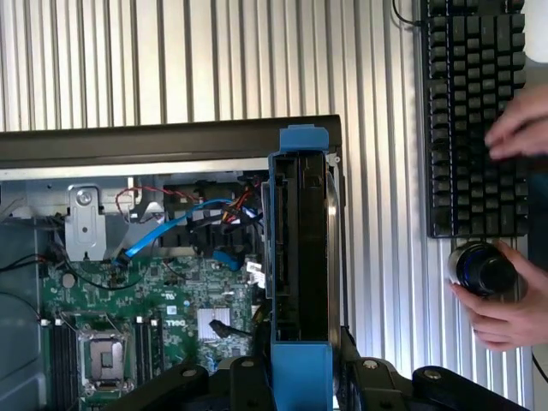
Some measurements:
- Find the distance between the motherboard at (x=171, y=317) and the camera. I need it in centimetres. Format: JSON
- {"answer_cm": 46.9}
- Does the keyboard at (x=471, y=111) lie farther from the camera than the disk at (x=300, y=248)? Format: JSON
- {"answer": true}
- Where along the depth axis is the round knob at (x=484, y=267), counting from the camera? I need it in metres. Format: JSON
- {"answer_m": 0.418}
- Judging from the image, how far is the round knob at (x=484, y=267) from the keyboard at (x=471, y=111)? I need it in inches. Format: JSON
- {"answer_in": 7.9}
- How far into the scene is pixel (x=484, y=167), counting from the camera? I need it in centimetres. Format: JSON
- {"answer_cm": 43.3}
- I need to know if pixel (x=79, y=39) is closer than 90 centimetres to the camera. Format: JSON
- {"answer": true}
